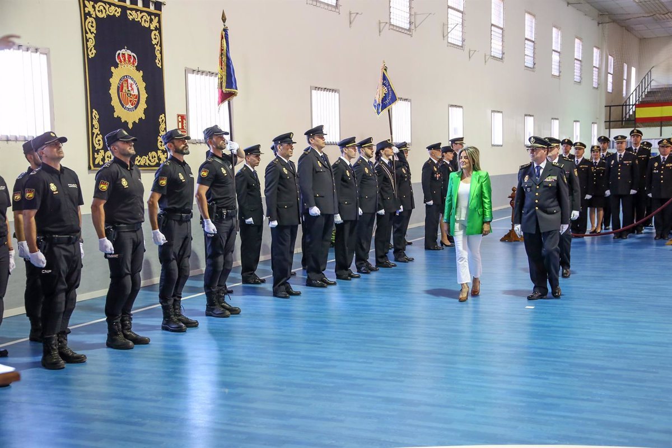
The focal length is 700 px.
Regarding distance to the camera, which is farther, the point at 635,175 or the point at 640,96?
the point at 640,96

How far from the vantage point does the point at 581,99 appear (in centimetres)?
2494

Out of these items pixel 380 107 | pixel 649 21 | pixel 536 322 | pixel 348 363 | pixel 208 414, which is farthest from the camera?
pixel 649 21

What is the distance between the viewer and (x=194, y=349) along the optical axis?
17.1 feet

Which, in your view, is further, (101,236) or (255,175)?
(255,175)

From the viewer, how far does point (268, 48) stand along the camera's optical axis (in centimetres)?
1003

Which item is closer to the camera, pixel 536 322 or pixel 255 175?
pixel 536 322

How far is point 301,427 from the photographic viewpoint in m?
3.59

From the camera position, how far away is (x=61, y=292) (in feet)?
15.9

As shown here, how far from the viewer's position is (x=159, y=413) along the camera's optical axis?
12.6ft

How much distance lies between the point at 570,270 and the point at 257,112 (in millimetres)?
4653

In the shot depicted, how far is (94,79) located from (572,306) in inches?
211

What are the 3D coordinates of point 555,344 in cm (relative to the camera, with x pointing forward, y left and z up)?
(517, -161, -88)

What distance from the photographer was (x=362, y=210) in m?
8.90

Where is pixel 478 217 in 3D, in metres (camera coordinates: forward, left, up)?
(6.71, -1.36, 0.07)

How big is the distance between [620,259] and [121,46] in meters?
6.92

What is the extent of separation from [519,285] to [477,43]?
1073 cm

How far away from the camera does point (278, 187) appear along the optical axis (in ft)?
24.4

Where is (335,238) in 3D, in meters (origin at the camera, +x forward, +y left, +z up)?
(8.17, 0.00, -0.17)

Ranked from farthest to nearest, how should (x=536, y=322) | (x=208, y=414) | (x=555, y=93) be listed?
(x=555, y=93)
(x=536, y=322)
(x=208, y=414)

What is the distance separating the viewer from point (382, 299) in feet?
23.1

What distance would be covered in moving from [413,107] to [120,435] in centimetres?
1147

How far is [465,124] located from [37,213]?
509 inches
